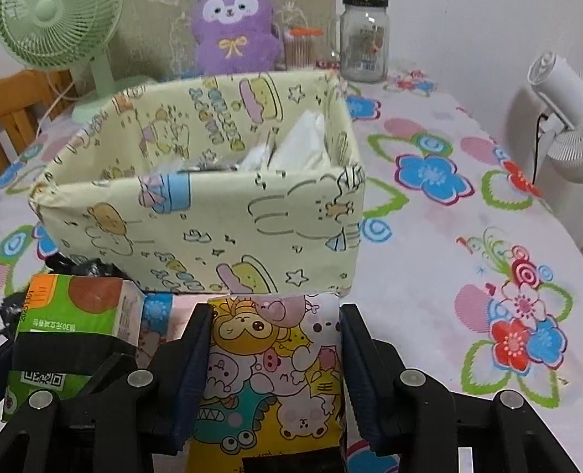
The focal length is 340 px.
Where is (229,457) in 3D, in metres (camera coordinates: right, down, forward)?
(-0.018, 0.067, 0.087)

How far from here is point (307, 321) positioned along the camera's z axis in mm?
113

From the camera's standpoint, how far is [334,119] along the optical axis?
0.692 feet

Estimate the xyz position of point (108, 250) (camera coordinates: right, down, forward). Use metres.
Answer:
(-0.113, 0.009, 0.190)

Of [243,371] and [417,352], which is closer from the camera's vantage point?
[243,371]

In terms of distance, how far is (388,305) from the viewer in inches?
8.52

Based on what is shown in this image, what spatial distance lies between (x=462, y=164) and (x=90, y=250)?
0.35 metres

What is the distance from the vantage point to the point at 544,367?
16.8 centimetres

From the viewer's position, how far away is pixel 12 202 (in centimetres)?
32.8

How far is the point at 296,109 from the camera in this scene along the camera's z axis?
277mm

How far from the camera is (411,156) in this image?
341 mm

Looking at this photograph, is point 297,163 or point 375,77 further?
point 375,77

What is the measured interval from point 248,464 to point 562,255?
11.75 inches

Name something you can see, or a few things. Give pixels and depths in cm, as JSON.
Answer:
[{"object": "yellow cartoon tissue pack", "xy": [272, 395], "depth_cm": 9.9}, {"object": "floral tablecloth", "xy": [471, 290], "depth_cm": 21.8}, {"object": "open fabric basket", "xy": [212, 225], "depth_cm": 17.4}]

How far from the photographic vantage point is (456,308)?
0.687 feet

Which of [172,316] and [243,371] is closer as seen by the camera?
[243,371]

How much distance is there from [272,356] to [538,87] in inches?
28.23

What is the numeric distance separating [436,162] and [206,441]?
1.090ft
